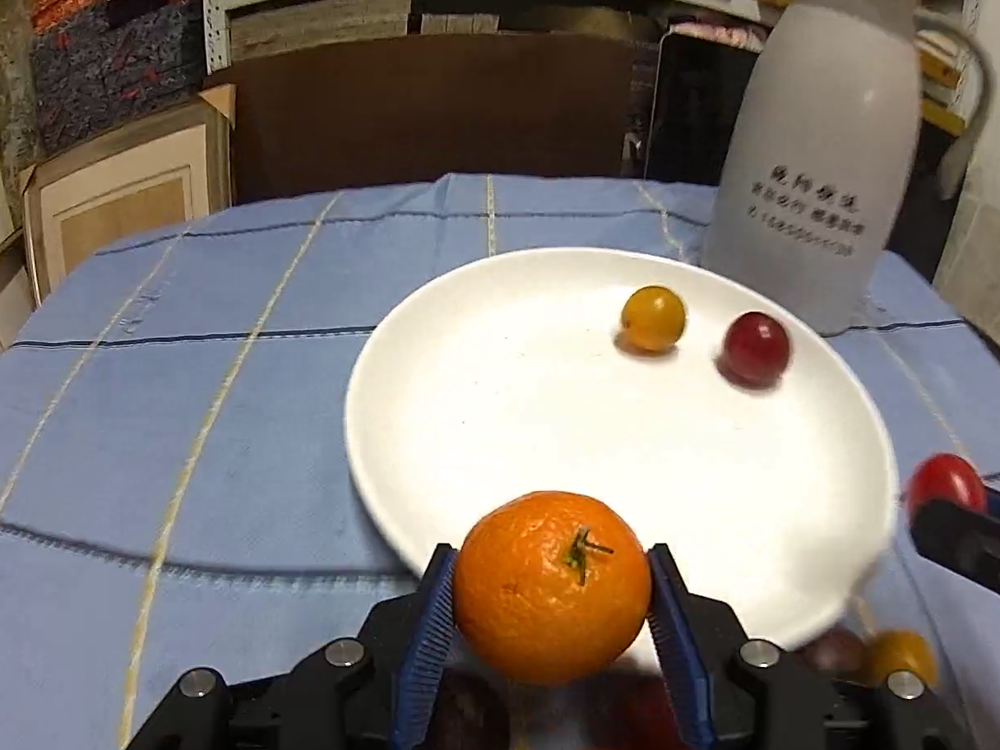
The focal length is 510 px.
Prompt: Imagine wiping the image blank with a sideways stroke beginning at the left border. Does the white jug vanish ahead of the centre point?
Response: no

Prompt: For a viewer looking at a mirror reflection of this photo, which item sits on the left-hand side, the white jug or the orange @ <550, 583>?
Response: the white jug

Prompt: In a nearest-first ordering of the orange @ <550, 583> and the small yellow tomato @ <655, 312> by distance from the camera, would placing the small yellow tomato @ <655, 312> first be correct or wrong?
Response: wrong

